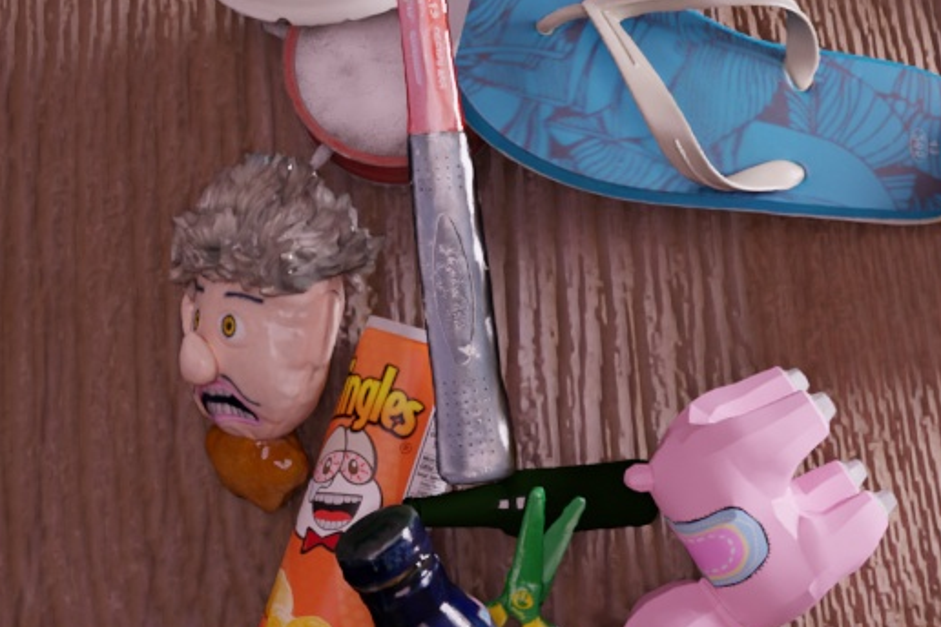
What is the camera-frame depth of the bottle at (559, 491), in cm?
79.5
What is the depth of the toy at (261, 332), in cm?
80.6
